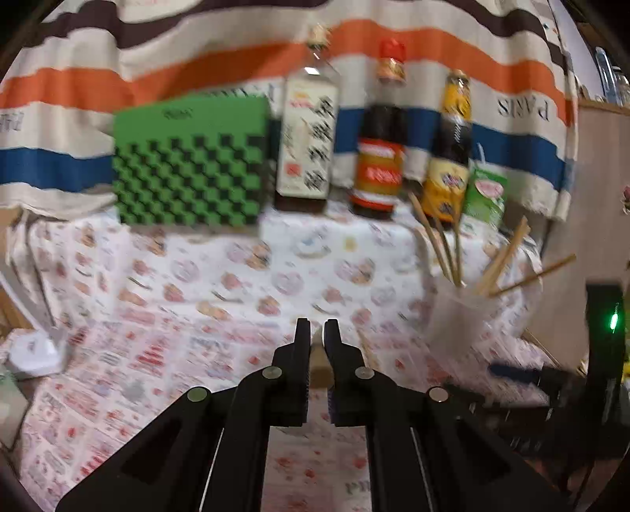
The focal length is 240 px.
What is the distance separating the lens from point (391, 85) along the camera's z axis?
0.237m

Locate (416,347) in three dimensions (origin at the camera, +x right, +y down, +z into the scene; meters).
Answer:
(0.144, 0.119, 0.303)

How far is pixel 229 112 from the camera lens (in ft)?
0.598

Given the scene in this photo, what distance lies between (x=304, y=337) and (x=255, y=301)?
218 millimetres

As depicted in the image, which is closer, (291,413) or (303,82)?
(291,413)

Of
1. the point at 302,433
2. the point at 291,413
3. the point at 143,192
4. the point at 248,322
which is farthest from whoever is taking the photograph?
the point at 248,322

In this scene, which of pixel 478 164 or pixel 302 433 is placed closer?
pixel 302 433

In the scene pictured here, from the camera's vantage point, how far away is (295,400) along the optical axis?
7.1 centimetres

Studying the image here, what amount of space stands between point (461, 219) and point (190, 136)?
0.391 meters

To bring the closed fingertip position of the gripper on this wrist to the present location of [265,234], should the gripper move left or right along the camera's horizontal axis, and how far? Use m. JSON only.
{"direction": "left", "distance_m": 0.054}

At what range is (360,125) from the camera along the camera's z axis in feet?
0.900

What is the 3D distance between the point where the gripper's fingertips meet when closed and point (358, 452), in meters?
0.145

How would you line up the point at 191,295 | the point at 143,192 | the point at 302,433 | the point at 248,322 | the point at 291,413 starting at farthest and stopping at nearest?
the point at 248,322 > the point at 191,295 > the point at 143,192 > the point at 302,433 > the point at 291,413

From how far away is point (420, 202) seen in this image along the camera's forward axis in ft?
1.086

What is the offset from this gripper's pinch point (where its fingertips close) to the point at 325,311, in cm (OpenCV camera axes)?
(1.7, 3.2, 19.8)

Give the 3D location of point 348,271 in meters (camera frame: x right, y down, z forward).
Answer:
(0.044, 0.011, 0.303)

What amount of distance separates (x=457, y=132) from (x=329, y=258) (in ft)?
0.818

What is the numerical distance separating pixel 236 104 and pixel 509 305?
1.903 feet

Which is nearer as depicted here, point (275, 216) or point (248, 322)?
point (275, 216)

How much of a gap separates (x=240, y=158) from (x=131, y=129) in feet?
0.431

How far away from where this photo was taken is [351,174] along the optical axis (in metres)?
0.312

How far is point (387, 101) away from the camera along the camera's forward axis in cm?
24.6

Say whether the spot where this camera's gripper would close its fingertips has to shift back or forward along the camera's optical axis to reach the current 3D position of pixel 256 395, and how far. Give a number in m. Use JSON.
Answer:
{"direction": "back", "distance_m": 0.064}

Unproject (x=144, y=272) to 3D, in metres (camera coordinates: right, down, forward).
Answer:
(-0.227, 0.013, 0.268)

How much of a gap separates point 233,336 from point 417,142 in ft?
1.206

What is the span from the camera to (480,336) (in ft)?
1.066

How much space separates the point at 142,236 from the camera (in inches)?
9.70
